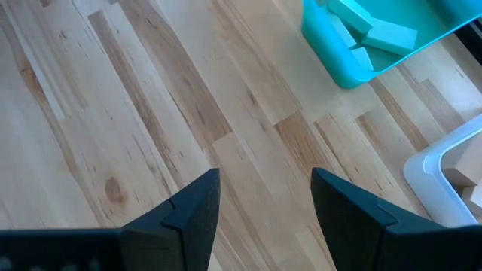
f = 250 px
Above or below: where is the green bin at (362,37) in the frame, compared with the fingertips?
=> Above.
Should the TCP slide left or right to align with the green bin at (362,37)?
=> Right.
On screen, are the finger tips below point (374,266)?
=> No.
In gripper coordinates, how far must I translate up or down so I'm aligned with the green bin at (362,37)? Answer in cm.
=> Up 6.6cm.
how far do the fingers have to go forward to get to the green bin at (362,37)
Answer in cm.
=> 23.3cm.
